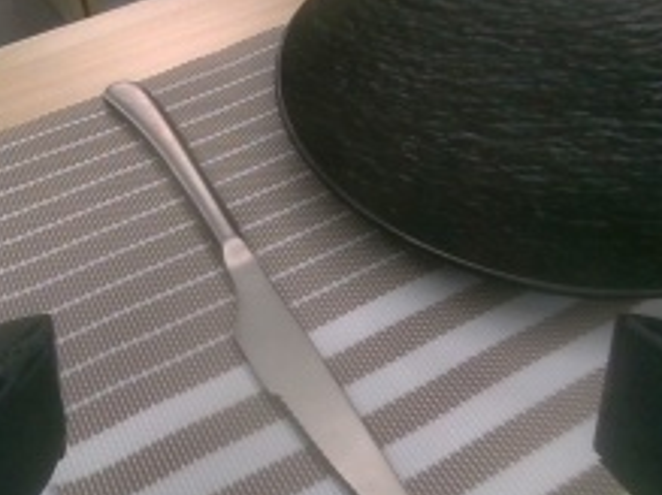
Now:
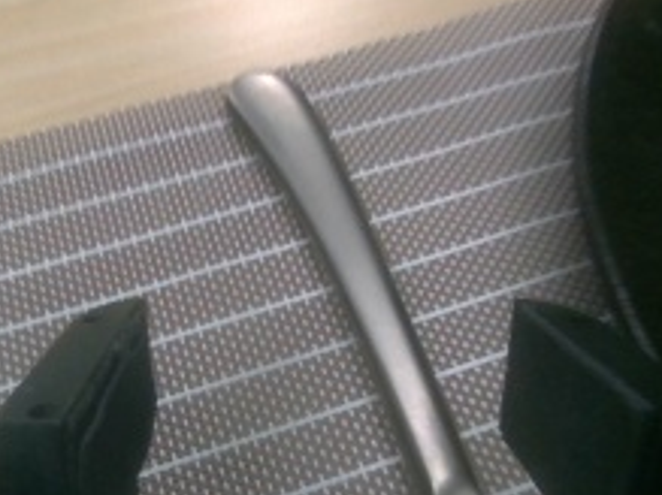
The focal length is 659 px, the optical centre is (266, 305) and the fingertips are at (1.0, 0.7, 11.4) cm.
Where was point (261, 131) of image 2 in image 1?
[124, 109]
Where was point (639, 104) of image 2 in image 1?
[312, 60]
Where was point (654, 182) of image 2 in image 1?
[321, 93]
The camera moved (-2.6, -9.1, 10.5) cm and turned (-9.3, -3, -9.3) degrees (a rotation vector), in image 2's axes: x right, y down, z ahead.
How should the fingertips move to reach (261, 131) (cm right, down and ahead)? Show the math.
In image 1: (124, 109)
Lens distortion: small
Corrected for the turn = (124, 109) rotated by (9.3, 3, 9.3) degrees = (196, -31)
Parallax in y = -31 - 131 = -162 px
Pixels from centre = -31 - 305 = -336 px
Depth = (focal length × move down - pixels from centre × move ahead) / parallax = (659 × (-9.1) - (-336) × 10.5) / (-162) = (-5996.9 - (-3528)) / (-162) = -2468.9 / (-162) = 15.2 cm
Right of the camera = (x - centre x) × depth / focal length = (261 - 266) × 15.2 / 659 = -0.1 cm
Down from the camera = (y - centre y) × depth / focal length = (131 - 305) × 15.2 / 659 = -4.0 cm
From the fingertips = (right, down, depth) - fingertips = (-0.1, -4.0, 15.2) - (1.0, 0.7, 11.4) = (-1.1, -4.7, 3.8) cm
Between the fingers? no
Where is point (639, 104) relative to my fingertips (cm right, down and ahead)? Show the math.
In image 1: (312, 60)
Lens distortion: small
Corrected for the turn = (312, 60) rotated by (9.3, 3, 9.3) degrees = (403, -58)
Parallax in x = 403 - 639 = -236 px
Pixels from centre = 403 - 266 = 137 px
Depth = (focal length × move right - pixels from centre × move ahead) / parallax = (659 × (-2.6) - 137 × 10.5) / (-236) = (-1713.4 - 1438.5) / (-236) = -3151.9 / (-236) = 13.4 cm
Right of the camera = (x - centre x) × depth / focal length = (639 - 266) × 13.4 / 659 = 7.6 cm
Down from the camera = (y - centre y) × depth / focal length = (104 - 305) × 13.4 / 659 = -4.1 cm
From the fingertips = (right, down, depth) - fingertips = (7.6, -4.1, 13.4) - (1.0, 0.7, 11.4) = (6.6, -4.8, 2.0) cm
Between the fingers? no
